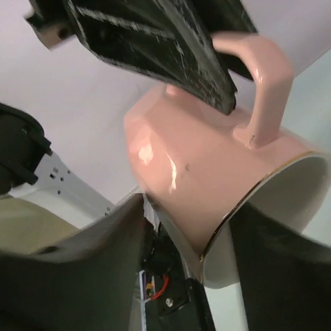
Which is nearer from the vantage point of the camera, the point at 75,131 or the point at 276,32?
the point at 276,32

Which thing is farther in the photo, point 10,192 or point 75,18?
point 10,192

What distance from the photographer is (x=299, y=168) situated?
12.8 centimetres

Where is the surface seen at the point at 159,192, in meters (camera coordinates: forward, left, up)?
(0.125, 0.003, -0.012)

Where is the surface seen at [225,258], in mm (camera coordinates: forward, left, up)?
(136, -31, -48)

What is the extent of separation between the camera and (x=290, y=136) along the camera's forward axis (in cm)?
10.7

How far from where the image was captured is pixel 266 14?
0.59 m

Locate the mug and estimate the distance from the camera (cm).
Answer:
[192,173], 11.1 cm

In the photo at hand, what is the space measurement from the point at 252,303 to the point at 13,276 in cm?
7.6

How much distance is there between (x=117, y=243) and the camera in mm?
91

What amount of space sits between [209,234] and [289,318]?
0.139 ft

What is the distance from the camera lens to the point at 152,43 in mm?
122

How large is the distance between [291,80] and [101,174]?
75.2 cm

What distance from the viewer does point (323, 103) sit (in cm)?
51.2

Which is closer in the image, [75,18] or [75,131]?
[75,18]

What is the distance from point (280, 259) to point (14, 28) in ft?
2.18

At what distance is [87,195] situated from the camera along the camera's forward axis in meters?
0.41

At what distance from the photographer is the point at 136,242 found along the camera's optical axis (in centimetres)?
12.2
